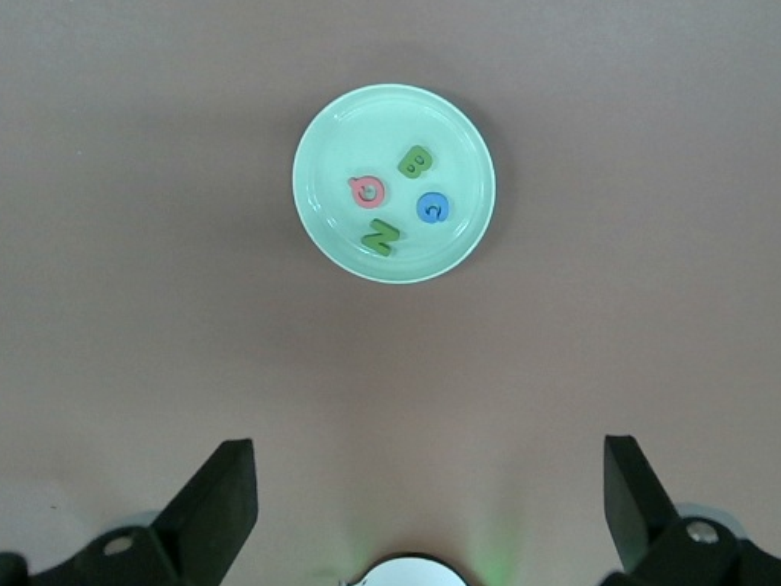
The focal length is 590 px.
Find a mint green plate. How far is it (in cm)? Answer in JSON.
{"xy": [392, 168], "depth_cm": 59.2}
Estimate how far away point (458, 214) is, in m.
0.60
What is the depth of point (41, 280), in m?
0.65
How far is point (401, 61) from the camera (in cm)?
56.5
